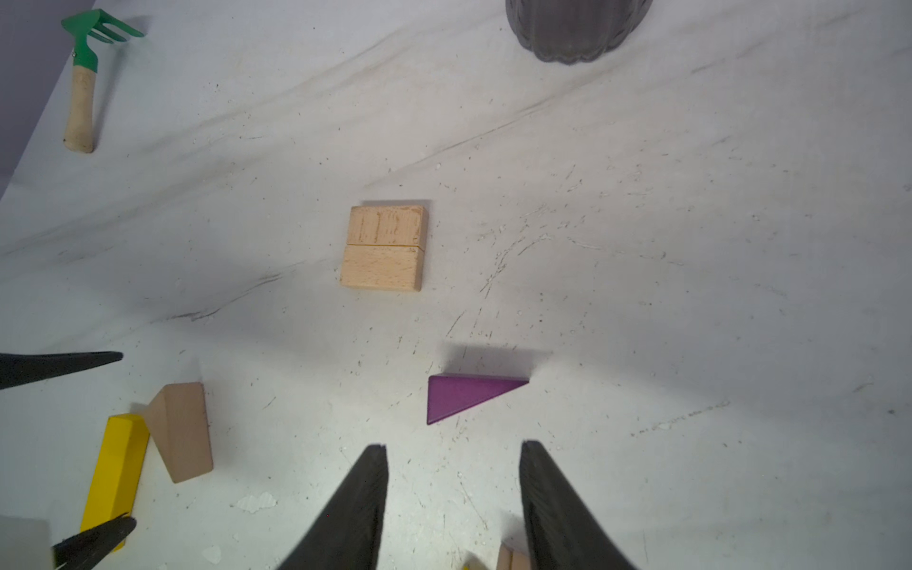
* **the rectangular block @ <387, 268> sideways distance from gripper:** left: 0.05 metres
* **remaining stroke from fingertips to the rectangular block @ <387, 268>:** 0.15 metres
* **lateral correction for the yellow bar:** left
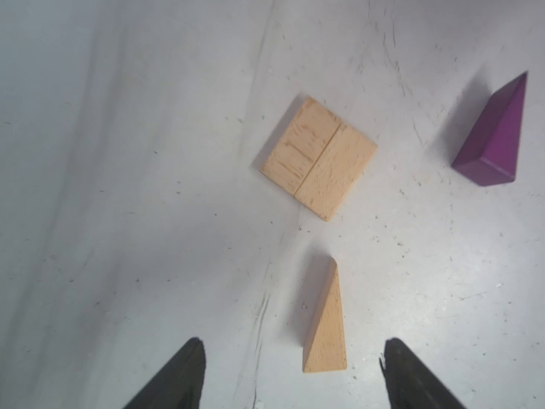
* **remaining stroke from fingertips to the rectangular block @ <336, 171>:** 0.10 metres
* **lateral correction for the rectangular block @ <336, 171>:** right
